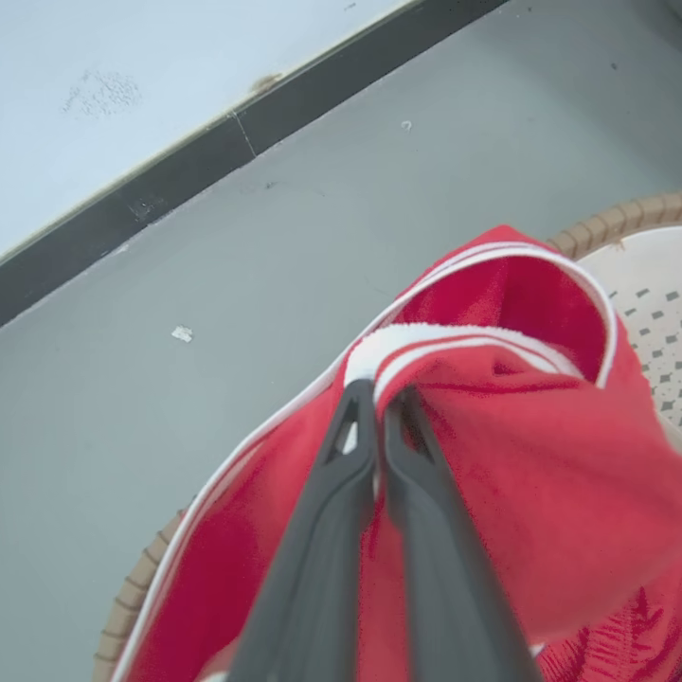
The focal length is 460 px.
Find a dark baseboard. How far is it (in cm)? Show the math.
Location: (66, 246)
Opposite edges: (110, 189), (139, 233)
Size in pixels = √((139 - 110)² + (233 - 189)²) = 53 px
Real size ≈ 4.0 cm
Distance from the camera = focal length × real size / size in pixels = 460 × 4.0 / 53 = 34.7 cm
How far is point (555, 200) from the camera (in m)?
0.348
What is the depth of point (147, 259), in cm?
37.0
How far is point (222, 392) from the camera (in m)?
0.323
